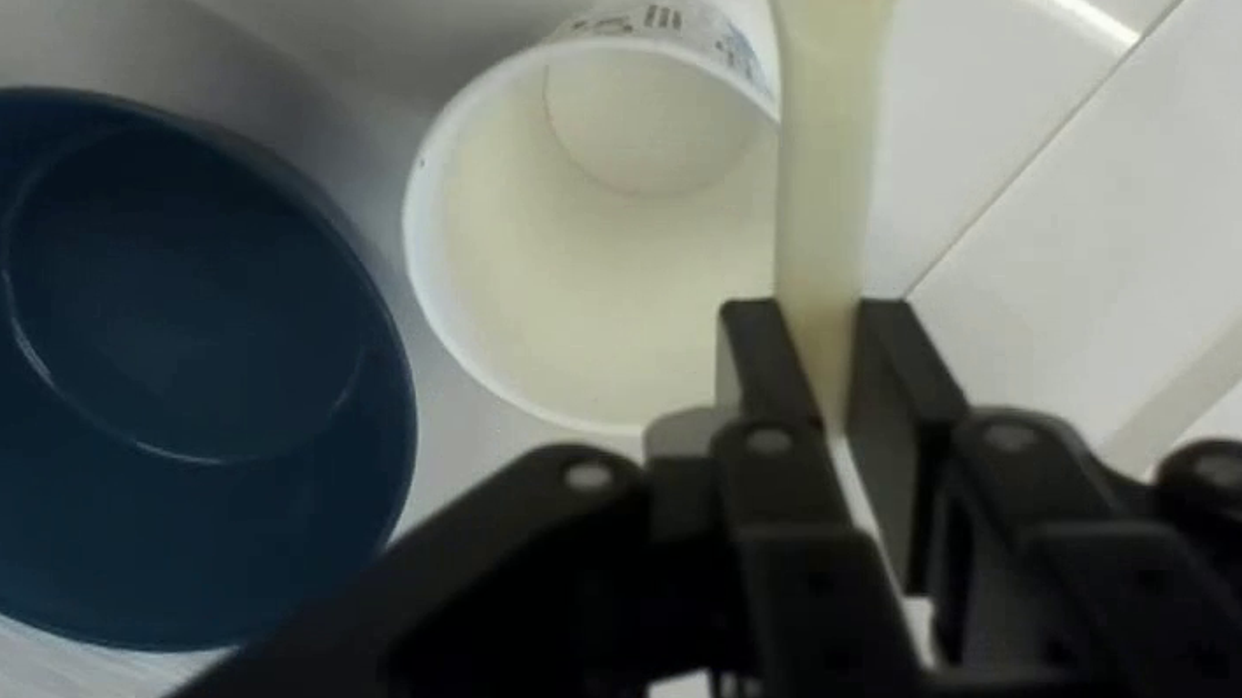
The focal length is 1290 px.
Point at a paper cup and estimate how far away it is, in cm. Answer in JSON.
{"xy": [595, 169], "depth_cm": 36.6}
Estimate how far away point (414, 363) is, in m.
0.414
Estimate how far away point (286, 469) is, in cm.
40.8
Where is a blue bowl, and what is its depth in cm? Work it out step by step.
Pixel: (104, 379)
Edge pixels: (23, 619), (173, 122)
Size in the image = √((173 - 23)² + (619 - 122)²) = 519 px
Actual size ≈ 15.2 cm
Distance from the camera = focal length · actual size / size in the image = 1290 · 15.2 / 519 = 37.8 cm
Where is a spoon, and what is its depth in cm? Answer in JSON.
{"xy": [814, 234], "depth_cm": 17.2}
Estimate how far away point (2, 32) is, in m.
0.379
